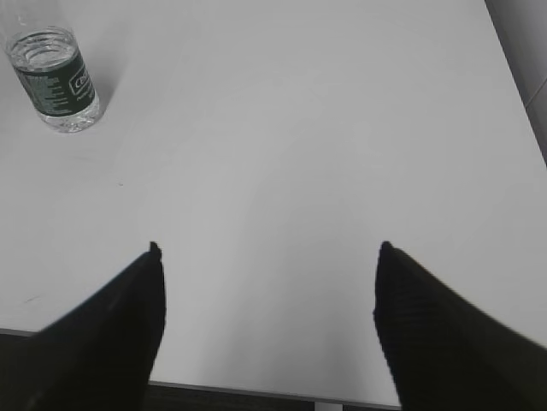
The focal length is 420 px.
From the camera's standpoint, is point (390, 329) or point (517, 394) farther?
point (390, 329)

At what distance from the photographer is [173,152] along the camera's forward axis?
1.382 ft

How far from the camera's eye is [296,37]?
0.543 m

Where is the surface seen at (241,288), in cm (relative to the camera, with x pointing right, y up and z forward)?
(-2.8, -8.1, 34.5)

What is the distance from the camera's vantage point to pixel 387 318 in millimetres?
112

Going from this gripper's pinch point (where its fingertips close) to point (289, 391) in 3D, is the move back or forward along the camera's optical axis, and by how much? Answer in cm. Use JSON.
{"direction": "forward", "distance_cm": 18.3}

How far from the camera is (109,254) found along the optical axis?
354 millimetres

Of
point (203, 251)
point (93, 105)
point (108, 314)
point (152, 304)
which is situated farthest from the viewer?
point (93, 105)

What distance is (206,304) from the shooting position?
336 mm

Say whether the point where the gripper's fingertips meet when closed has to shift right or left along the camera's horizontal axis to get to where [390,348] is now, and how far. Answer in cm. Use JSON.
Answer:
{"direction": "right", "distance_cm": 3.1}

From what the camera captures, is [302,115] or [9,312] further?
[302,115]

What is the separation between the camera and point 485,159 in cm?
44.2

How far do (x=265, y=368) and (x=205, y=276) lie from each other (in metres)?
0.087

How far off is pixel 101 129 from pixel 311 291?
0.878ft

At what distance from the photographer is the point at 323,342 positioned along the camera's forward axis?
32.5 cm

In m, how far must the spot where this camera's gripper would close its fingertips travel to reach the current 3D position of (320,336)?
0.228

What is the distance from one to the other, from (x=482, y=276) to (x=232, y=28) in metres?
0.408

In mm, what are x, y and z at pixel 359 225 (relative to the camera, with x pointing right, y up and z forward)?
(77, -33, 387)

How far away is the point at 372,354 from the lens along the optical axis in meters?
0.322

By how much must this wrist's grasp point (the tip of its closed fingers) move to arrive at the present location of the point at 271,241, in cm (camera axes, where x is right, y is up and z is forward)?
(-0.3, -2.0, 25.1)

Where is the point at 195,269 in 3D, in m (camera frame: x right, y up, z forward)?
(-0.067, -0.066, 0.352)

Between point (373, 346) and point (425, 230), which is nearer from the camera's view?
point (373, 346)

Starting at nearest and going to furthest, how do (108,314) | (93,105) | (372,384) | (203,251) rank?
(108,314) → (372,384) → (203,251) → (93,105)

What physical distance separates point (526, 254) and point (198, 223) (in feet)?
0.975

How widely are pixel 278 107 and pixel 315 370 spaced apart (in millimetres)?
274

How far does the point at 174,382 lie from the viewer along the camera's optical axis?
30.3cm

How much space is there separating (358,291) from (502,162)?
8.79 inches
